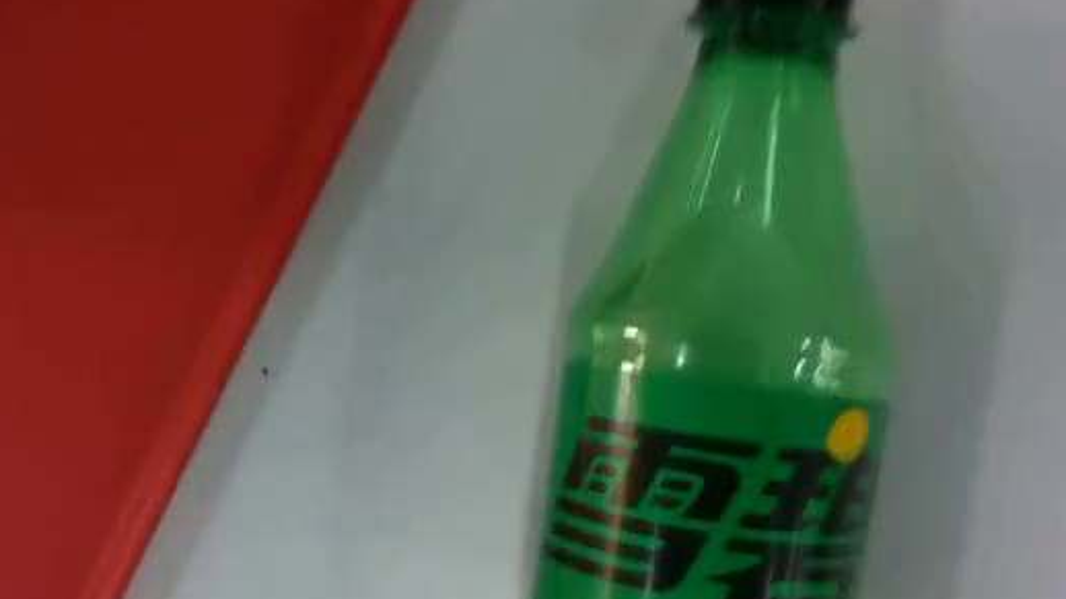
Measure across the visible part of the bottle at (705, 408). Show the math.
True size ≈ 5.8 cm
Edges: (559, 389), (882, 432)
Apparent size = sqrt((882 - 559)^2 + (432 - 389)^2) = 326 px
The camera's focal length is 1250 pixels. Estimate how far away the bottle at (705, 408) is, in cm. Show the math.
Distance from the camera = focal length * true size / apparent size = 1250 * 5.8 / 326 = 22.2 cm
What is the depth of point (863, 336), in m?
0.222
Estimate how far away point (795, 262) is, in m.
0.219
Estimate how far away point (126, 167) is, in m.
0.278
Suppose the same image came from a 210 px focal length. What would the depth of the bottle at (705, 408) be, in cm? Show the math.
Distance from the camera = focal length * true size / apparent size = 210 * 5.8 / 326 = 3.7 cm
